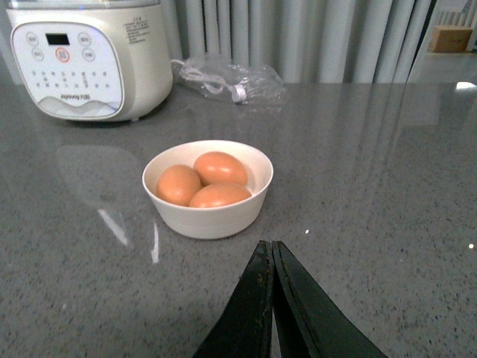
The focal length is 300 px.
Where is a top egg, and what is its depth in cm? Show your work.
Position in the image: (216, 167)
Opposite edges: (194, 168), (245, 168)
Apparent span = 245 - 194 = 51 px
True span ~ 5.1 cm
Depth = focal length * true span / apparent span = 300 * 5.1 / 51 = 30.0 cm
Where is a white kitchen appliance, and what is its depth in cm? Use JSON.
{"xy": [92, 57], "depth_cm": 39.5}
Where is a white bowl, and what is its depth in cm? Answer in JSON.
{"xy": [197, 223], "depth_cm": 23.8}
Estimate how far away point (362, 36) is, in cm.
65.0
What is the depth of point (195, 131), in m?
0.460
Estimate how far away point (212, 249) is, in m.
0.253
